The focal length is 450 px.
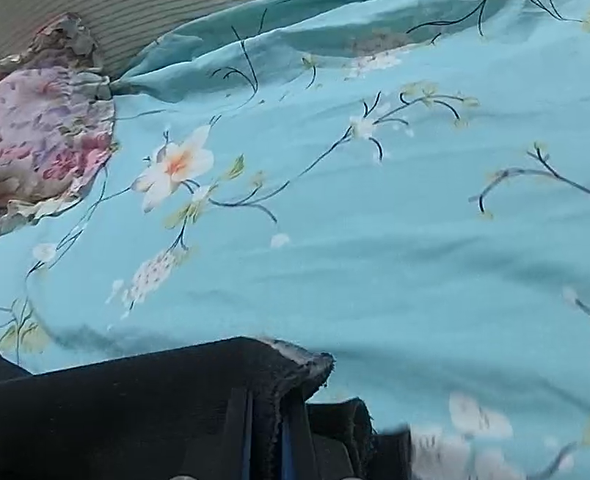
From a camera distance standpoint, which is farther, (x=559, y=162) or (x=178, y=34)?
(x=178, y=34)

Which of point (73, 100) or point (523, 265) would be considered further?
point (73, 100)

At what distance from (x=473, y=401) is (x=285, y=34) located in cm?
42.9

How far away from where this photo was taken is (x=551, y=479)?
116mm

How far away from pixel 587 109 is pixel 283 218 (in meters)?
0.217

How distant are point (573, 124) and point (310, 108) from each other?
219 mm

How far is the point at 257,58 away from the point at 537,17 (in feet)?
0.998

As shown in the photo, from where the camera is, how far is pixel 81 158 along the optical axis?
52.5cm

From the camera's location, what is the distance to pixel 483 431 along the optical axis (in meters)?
0.142

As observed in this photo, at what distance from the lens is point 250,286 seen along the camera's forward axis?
25.8cm

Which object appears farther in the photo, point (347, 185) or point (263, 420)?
point (347, 185)

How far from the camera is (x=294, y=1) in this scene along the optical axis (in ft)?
1.594

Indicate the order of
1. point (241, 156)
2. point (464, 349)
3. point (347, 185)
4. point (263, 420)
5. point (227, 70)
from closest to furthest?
1. point (263, 420)
2. point (464, 349)
3. point (347, 185)
4. point (241, 156)
5. point (227, 70)

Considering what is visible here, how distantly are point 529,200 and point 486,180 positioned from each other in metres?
0.030

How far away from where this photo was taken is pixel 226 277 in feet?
0.901

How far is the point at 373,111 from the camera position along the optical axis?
325mm

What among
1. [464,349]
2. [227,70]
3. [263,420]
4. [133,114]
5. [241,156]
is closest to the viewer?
[263,420]

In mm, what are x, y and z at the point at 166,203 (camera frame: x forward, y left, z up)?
(397, 115, 34)

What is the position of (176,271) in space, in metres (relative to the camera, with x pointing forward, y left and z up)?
(0.309, 0.083, -0.022)

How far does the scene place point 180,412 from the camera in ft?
0.458

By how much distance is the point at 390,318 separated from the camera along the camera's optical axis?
7.79 inches

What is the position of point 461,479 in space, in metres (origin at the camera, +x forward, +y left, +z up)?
(0.131, -0.058, -0.080)

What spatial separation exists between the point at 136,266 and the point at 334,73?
0.270m
